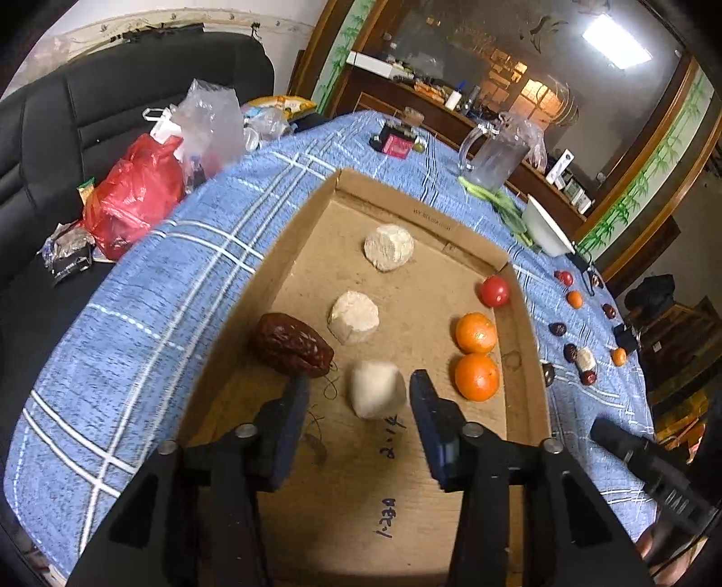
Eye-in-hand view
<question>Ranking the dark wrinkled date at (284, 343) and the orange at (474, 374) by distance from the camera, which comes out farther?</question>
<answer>orange</answer>
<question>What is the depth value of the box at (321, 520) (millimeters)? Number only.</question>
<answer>102</answer>
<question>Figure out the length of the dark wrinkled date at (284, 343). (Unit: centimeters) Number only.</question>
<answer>4.3</answer>
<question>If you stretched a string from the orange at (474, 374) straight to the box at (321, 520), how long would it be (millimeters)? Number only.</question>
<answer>127</answer>
